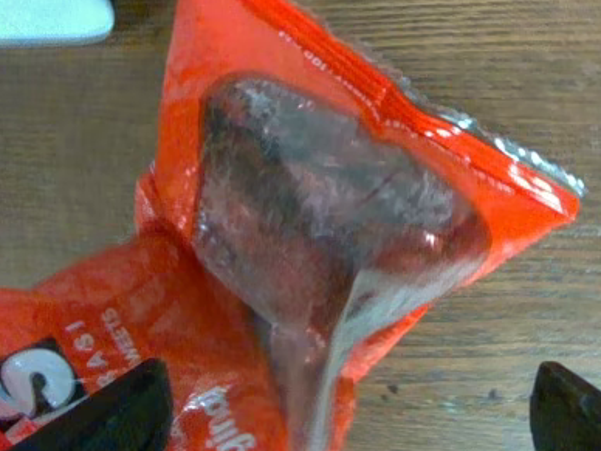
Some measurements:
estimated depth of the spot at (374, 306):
11.6 centimetres.
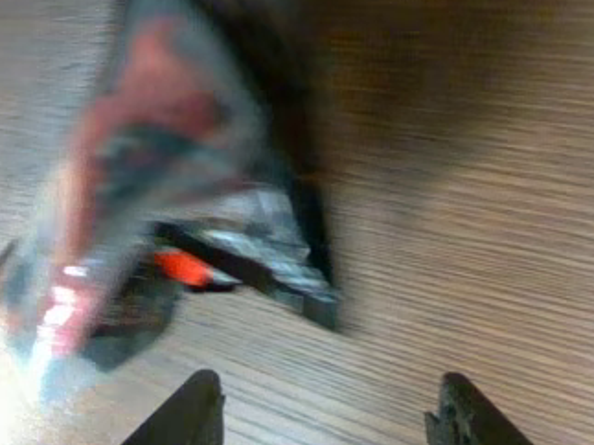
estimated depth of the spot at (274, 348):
15.8 centimetres.
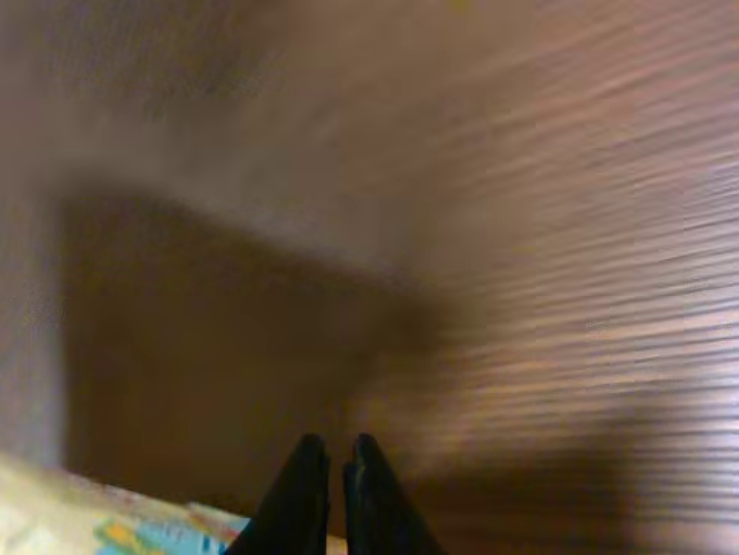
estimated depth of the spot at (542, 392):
9.5 centimetres.
